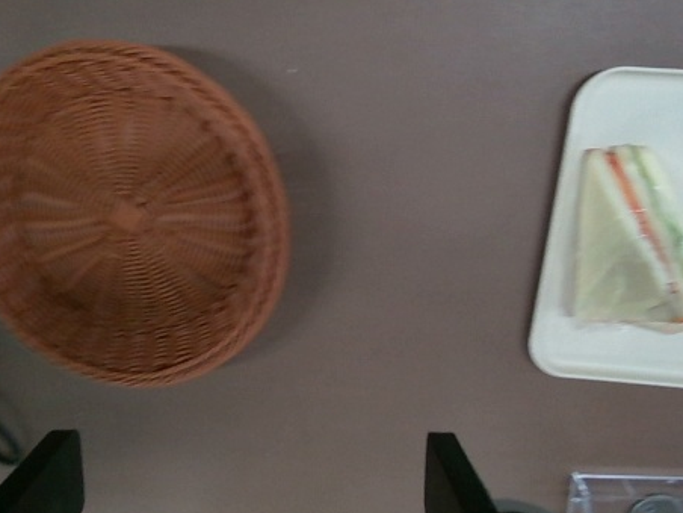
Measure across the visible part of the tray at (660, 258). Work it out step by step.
True span ≈ 26.8 cm
Endpoints: (654, 383), (670, 70)
Span in the image = √((670 − 654)² + (383 − 70)²) = 313 px
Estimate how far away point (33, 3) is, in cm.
48.6
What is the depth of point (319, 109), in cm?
48.6
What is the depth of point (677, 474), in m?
0.550
